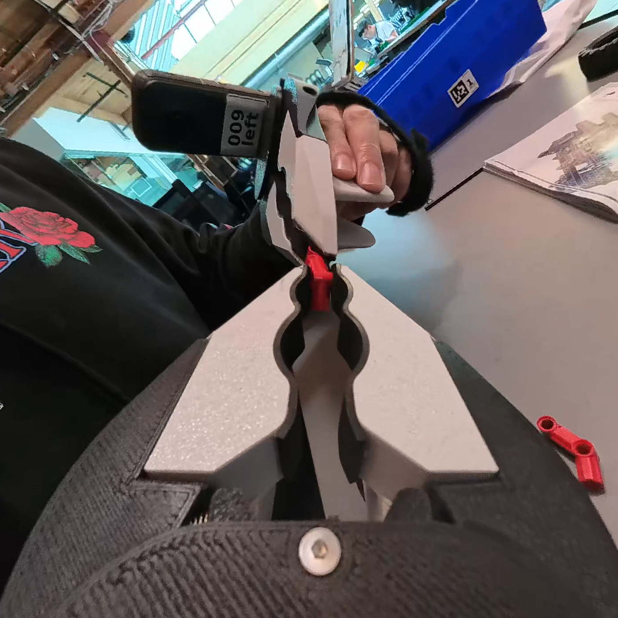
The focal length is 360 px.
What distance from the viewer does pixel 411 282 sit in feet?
1.024

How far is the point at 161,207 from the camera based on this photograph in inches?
52.17

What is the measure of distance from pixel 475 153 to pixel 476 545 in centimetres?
46.9

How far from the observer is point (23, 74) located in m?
4.183

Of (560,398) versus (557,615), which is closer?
(557,615)

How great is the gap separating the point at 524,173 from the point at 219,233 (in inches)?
12.89

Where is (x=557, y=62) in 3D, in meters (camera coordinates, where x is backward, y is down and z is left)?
(-0.461, -0.332, -0.333)

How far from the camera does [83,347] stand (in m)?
0.224

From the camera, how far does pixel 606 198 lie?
0.703ft

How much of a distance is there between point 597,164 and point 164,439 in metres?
0.325

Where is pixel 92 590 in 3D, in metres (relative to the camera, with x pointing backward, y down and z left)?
(-0.047, 0.036, 0.028)

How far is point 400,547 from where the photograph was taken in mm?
50

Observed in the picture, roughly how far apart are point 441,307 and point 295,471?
15.6cm

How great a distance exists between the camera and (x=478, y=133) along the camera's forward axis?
462 mm

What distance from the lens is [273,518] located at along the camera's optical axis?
21.0cm

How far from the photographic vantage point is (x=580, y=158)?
272 millimetres

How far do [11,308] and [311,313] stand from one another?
0.258 metres

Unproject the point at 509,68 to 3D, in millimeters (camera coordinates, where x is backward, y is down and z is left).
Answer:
(-498, -348, -290)

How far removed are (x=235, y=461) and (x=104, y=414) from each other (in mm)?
182
